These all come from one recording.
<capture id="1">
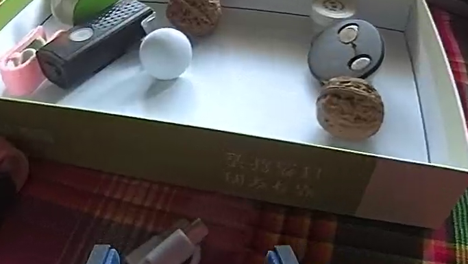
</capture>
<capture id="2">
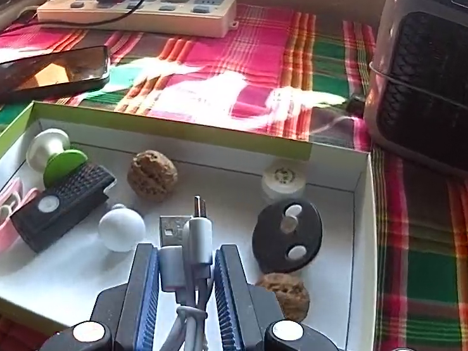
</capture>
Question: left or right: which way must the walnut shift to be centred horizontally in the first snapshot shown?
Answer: left

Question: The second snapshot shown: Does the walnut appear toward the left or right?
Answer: left

